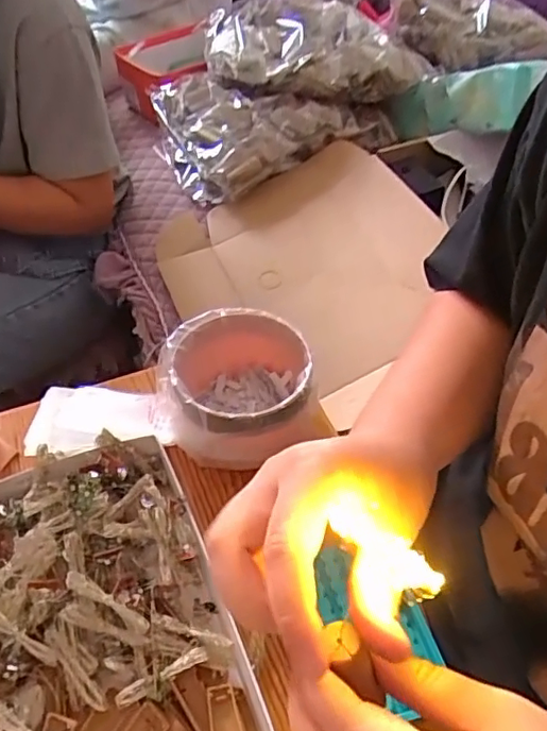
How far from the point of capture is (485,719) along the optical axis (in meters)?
0.21

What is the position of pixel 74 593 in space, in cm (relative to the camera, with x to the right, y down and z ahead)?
(-13.3, 15.2, 38.8)

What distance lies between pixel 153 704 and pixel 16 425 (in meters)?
0.29

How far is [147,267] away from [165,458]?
0.44m

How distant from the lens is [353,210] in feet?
2.76

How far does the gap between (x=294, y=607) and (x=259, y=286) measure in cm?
61.6

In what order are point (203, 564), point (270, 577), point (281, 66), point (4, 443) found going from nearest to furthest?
point (270, 577)
point (203, 564)
point (4, 443)
point (281, 66)

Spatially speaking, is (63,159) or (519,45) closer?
(63,159)

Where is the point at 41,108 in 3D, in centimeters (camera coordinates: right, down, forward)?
(-29.0, -32.0, 74.8)

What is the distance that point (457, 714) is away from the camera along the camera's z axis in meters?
0.21

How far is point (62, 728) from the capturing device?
0.36 metres

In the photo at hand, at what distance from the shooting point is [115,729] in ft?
1.21

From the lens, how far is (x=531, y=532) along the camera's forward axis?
30.5 centimetres

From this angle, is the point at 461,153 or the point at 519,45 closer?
the point at 461,153

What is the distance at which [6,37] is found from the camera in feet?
2.44

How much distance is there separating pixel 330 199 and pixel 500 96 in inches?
10.28

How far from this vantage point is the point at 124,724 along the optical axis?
0.37 m

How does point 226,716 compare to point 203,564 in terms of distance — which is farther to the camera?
point 203,564

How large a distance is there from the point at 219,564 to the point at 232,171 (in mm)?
732

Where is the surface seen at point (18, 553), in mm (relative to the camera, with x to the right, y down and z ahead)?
(-177, 130, 403)

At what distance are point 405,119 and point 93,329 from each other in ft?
1.99

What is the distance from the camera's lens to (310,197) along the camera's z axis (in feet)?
2.86

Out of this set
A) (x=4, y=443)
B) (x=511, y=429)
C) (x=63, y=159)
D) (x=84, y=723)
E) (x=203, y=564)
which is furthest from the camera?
(x=63, y=159)
